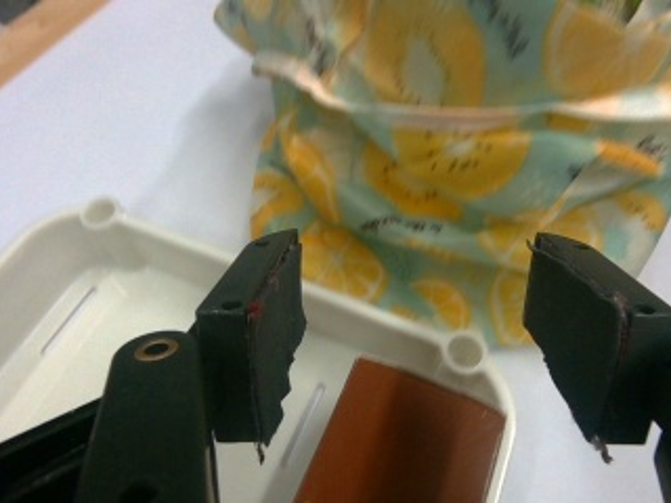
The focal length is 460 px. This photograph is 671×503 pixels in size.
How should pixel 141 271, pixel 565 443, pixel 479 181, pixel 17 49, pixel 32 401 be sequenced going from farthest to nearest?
pixel 17 49, pixel 141 271, pixel 32 401, pixel 565 443, pixel 479 181

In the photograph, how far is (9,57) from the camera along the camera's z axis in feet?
1.206

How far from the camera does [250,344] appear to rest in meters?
0.074

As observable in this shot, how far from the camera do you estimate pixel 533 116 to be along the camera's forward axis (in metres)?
0.136

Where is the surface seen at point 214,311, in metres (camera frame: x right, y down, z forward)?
(-0.019, 0.009, 0.074)

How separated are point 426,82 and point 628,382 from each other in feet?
0.368

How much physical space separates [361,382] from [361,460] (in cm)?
2.2

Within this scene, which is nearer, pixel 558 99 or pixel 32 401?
pixel 558 99

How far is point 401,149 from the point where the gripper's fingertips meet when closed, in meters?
0.062

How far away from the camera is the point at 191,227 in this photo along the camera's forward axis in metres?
0.246

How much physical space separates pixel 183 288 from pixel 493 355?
0.146 m

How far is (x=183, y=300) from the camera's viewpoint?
218mm

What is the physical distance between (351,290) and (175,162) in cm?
14.3

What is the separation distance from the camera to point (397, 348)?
18.1 centimetres

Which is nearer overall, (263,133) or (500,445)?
(500,445)

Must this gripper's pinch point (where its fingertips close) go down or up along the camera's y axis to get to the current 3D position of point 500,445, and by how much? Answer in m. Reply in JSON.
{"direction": "down", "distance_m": 0.048}

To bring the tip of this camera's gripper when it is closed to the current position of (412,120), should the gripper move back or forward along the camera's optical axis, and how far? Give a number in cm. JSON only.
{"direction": "forward", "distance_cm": 3.7}

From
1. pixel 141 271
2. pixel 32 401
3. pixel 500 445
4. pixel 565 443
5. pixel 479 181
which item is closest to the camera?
pixel 500 445

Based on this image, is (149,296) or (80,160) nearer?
(149,296)

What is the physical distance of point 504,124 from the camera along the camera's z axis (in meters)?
0.139

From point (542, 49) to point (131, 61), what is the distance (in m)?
0.289

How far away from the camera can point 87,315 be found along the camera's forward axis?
0.219 metres

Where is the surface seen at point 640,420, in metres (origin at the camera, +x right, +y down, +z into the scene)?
(0.052, 0.029, 0.072)

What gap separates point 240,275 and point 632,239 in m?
0.159

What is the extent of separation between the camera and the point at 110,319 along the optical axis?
21.7cm

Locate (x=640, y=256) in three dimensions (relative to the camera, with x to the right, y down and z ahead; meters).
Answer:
(0.121, 0.002, 0.171)

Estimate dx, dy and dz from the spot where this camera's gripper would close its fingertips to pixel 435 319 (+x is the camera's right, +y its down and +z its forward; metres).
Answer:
(0.025, 0.022, 0.086)
